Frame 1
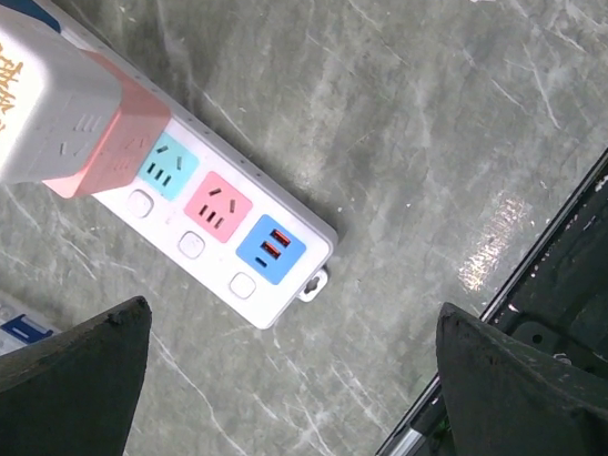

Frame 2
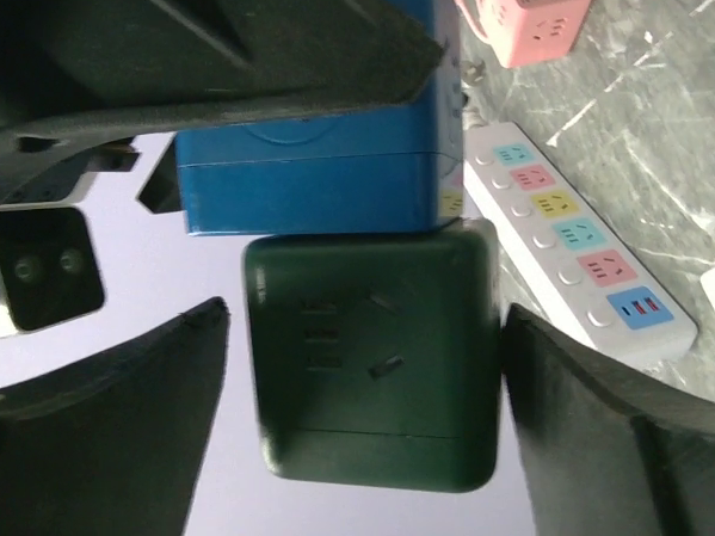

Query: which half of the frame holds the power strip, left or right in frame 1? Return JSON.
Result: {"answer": "left"}
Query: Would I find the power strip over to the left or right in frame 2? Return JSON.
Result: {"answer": "right"}
